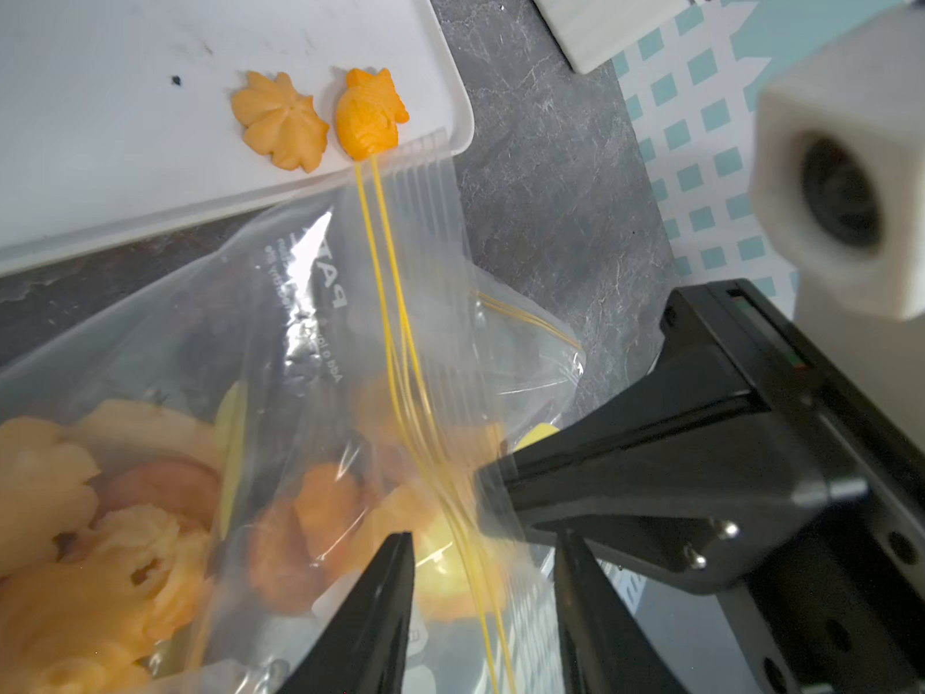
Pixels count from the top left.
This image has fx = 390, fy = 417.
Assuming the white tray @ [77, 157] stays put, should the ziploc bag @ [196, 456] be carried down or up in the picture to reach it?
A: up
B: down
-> A
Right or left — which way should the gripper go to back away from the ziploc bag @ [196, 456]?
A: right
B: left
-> A
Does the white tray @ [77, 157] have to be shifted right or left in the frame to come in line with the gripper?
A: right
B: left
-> A
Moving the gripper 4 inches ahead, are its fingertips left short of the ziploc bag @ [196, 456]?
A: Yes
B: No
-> B
